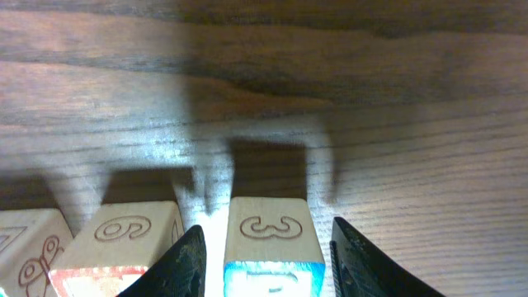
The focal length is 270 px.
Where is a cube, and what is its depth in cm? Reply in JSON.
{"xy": [274, 261], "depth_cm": 7.7}
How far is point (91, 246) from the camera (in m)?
0.082
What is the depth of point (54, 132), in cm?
8.8
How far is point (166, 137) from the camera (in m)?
0.091
